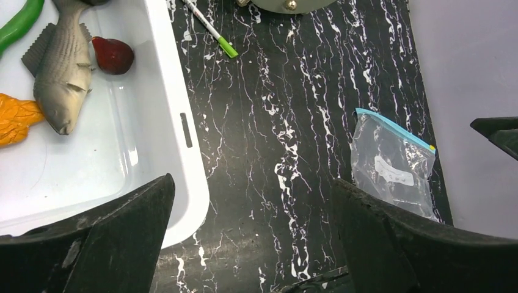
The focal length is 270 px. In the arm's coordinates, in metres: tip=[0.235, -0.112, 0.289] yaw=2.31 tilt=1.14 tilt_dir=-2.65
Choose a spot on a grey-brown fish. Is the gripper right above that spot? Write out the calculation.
Grey-brown fish: pixel (62, 76)
Where the gripper would land: (190, 190)
Gap right in the picture: about -0.140 m
Gap up in the picture: about 0.137 m
Picture right, in the arm's axes = (cos(yaw), sin(yaw)) = (cos(2.31), sin(2.31)) = (-0.674, 0.739)
Picture up, in the arm's axes = (-sin(yaw), cos(yaw)) = (-0.739, -0.674)
Move = gap right * picture right + gap up * picture up = -0.140 * (-0.674, 0.739) + 0.137 * (-0.739, -0.674) = (-0.007, -0.196) m
Target = tip + move = (0.235, -0.112) + (-0.007, -0.196) = (0.228, -0.308) m
Length of the move = sqrt((-0.007)^2 + (-0.196)^2) = 0.196 m
Lined up (within 0.02 m)? 0.196 >= 0.02, so no
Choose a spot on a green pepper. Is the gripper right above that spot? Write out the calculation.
Green pepper: pixel (21, 21)
Where the gripper would land: (190, 190)
Gap right in the picture: about -0.193 m
Gap up in the picture: about 0.208 m
Picture right, in the arm's axes = (cos(yaw), sin(yaw)) = (cos(2.31), sin(2.31)) = (-0.674, 0.739)
Picture up, in the arm's axes = (-sin(yaw), cos(yaw)) = (-0.739, -0.674)
Move = gap right * picture right + gap up * picture up = -0.193 * (-0.674, 0.739) + 0.208 * (-0.739, -0.674) = (-0.024, -0.283) m
Target = tip + move = (0.235, -0.112) + (-0.024, -0.283) = (0.211, -0.395) m
Length of the move = sqrt((-0.024)^2 + (-0.283)^2) = 0.284 m
Lined up (within 0.02 m)? 0.284 >= 0.02, so no
